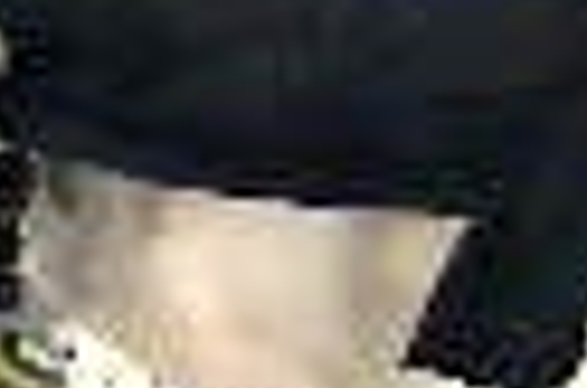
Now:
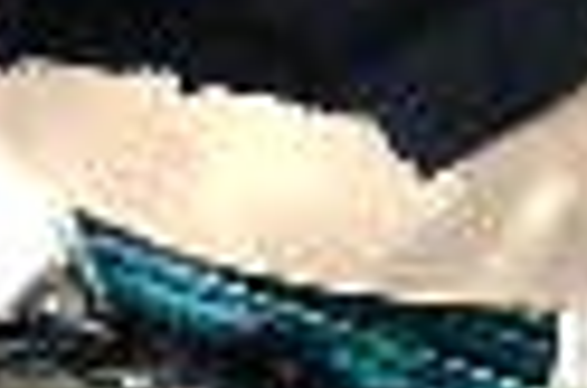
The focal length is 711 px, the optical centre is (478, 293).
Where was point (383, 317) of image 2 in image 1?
out of view
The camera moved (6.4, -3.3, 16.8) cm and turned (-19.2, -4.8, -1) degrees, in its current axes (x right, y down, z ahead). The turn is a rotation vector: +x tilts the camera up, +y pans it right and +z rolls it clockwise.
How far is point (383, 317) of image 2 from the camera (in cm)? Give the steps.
Match in image 1: out of view, so can't triangulate
Depth: about 36.3 cm
